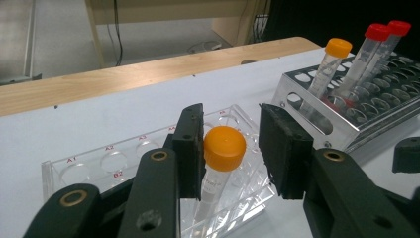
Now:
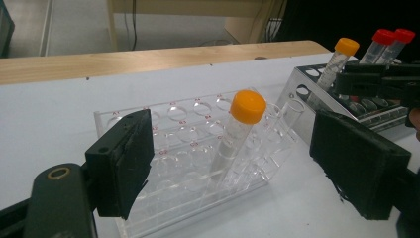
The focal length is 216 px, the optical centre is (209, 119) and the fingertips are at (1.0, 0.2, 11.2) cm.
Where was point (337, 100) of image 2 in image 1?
[332, 108]
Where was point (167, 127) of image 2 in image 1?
[135, 170]
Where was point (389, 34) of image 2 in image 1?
[383, 28]
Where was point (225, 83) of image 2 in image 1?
[210, 96]
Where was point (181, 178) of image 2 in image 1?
out of view
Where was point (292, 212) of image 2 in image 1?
out of view
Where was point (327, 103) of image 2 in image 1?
[321, 111]
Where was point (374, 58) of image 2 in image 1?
[369, 55]
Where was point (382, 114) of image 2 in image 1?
[385, 118]
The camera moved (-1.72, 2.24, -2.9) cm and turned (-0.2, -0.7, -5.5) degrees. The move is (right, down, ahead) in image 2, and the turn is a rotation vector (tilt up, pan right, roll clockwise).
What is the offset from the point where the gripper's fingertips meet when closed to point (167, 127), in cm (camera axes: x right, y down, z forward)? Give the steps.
In image 1: (135, 170)
Lens distortion: small
Corrected for the turn = (135, 170) rotated by (0.2, 0.7, 5.5) degrees = (134, 162)
Disparity in y = 162 - 127 = 35 px
Pixels from centre = 162 - 119 = 43 px
Depth = (focal length * move down - pixels from centre * move ahead) / disparity = (216 * 2.24 - 43 * (-2.9)) / 35 = (483.84 - (-124.7)) / 35 = 608.54 / 35 = 17.4 cm
Right of the camera = (x - centre x) * depth / focal length = (167 - 209) * 17.4 / 216 = -3.4 cm
Down from the camera = (y - centre y) * depth / focal length = (127 - 119) * 17.4 / 216 = 0.6 cm
Offset = (right, down, depth) - fingertips = (-3.4, 0.6, 17.4) - (1.0, 0.2, 11.2) = (-4.4, 0.4, 6.2) cm
Between the fingers? no
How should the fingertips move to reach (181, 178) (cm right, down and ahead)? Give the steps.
In image 1: out of view, so can't triangulate
Depth: about 14.6 cm
Right of the camera = (x - centre x) * depth / focal length = (181 - 209) * 14.6 / 216 = -1.9 cm
Down from the camera = (y - centre y) * depth / focal length = (178 - 119) * 14.6 / 216 = 4.0 cm
Offset = (right, down, depth) - fingertips = (-1.9, 4.0, 14.6) - (1.0, 0.2, 11.2) = (-2.9, 3.8, 3.4) cm
Between the fingers? no
